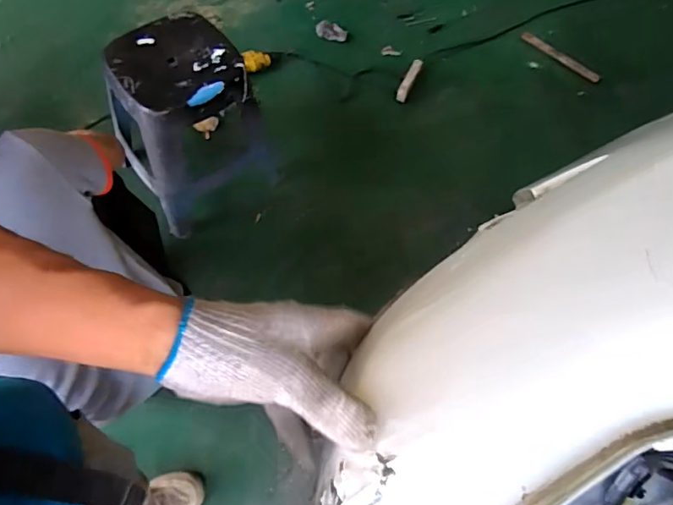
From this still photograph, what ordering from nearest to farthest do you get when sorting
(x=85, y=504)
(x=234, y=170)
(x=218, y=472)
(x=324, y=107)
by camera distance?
(x=85, y=504)
(x=218, y=472)
(x=234, y=170)
(x=324, y=107)

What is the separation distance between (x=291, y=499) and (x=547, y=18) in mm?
1964

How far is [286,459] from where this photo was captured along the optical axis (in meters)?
1.226

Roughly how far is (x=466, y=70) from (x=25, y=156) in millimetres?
1556

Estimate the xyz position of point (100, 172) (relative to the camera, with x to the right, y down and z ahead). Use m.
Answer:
(-0.410, -0.141, 0.838)

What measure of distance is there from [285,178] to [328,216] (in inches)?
8.06

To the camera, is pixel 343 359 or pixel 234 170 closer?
pixel 343 359

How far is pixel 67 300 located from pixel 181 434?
3.282 ft

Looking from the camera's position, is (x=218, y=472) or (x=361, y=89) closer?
(x=218, y=472)

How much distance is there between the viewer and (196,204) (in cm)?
146.8

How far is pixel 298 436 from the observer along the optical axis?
1.237 feet

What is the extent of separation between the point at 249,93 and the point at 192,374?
3.531 feet

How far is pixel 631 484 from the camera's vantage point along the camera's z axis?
0.789 metres

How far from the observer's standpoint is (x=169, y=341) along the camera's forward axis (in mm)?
308

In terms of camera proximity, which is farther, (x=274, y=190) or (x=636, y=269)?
(x=274, y=190)

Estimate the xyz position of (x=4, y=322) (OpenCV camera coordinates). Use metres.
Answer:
(-0.214, 0.044, 0.314)

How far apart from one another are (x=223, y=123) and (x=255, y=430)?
1.000 meters

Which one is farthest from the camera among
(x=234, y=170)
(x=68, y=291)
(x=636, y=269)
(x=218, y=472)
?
(x=234, y=170)

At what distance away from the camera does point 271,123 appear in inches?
66.99

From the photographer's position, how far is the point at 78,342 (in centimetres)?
32.2

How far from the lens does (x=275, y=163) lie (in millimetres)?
1652

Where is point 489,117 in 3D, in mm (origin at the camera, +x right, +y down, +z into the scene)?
(505, -462, 1719)

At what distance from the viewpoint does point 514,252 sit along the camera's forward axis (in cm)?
38.6
